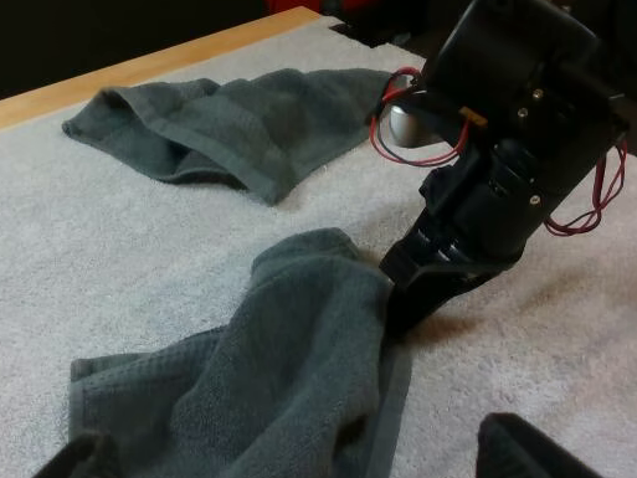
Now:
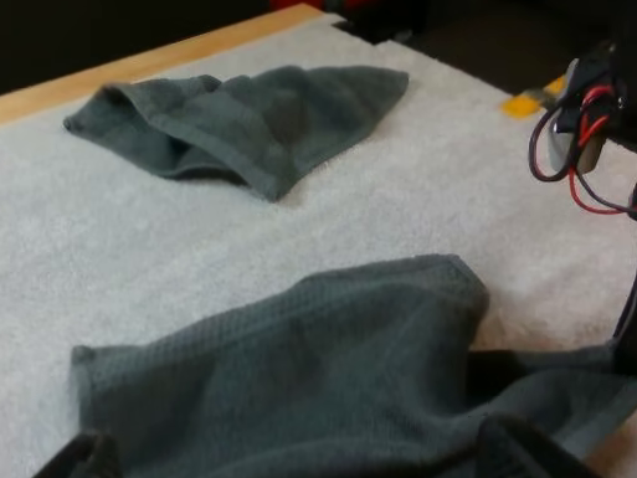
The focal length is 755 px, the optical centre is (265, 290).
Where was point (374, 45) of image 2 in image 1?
[372, 48]
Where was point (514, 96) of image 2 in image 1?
hidden
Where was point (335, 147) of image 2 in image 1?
[334, 150]
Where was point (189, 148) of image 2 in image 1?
[188, 152]
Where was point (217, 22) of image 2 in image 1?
[216, 25]
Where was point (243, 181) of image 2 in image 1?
[242, 185]
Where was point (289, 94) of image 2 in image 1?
[288, 98]
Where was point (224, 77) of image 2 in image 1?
[222, 81]
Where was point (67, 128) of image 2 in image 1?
[66, 132]
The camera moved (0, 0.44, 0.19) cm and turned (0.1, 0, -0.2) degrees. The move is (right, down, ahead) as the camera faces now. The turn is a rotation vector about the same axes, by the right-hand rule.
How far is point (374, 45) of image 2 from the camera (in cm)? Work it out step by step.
Match in image 1: (372, 48)
Lens distortion: small
Without the rotation = (372, 48) rotated by (-0.1, 0, 0.2) degrees = (373, 50)
Disparity in y = 50 - 45 = 5 px, too small to triangulate
Estimated depth: about 84.5 cm
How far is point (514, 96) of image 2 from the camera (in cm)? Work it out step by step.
Match in image 1: hidden, so can't triangulate
Estimated depth: about 74.8 cm
